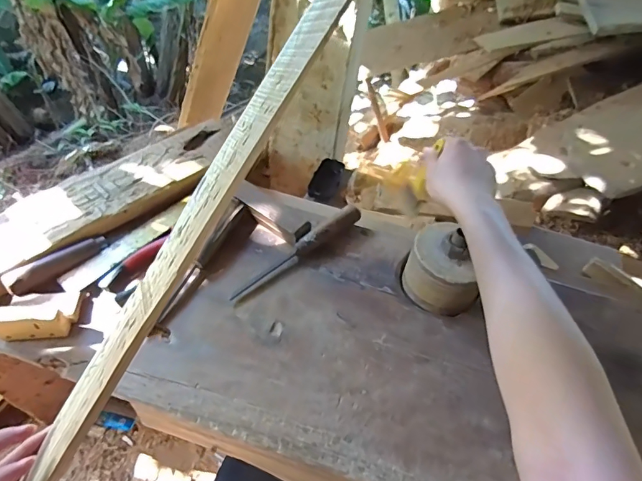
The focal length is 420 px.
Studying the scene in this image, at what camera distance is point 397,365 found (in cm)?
51.3

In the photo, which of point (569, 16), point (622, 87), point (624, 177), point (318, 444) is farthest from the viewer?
point (622, 87)

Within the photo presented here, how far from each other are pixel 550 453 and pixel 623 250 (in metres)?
1.785

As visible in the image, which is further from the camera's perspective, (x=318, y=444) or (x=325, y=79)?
(x=325, y=79)

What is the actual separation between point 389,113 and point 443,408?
2178mm

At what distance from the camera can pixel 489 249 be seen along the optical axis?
40.1 cm

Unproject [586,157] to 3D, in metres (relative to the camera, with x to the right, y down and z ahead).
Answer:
(0.973, -0.305, 1.572)

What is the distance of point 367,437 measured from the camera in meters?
0.459

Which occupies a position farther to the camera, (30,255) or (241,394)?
(30,255)

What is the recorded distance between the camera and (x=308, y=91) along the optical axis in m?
0.791

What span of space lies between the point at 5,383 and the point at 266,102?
960 mm

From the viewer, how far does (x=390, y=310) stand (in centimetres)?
55.9

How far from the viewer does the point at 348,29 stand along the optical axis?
68.5 centimetres

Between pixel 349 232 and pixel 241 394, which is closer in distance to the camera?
pixel 241 394

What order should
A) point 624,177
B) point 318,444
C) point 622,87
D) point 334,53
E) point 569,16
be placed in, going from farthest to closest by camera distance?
point 622,87 → point 569,16 → point 624,177 → point 334,53 → point 318,444

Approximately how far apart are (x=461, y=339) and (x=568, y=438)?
0.261 m

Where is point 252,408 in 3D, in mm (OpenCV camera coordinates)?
(-79, 191, 470)

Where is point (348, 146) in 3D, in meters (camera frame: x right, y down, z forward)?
(0.158, -0.556, 2.479)

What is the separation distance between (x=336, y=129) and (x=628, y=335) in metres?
0.577

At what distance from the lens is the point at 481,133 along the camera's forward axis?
6.945 feet

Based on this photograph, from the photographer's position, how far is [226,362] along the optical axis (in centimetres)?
50.2

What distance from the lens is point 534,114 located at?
209.9cm

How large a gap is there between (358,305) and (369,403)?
0.128 meters
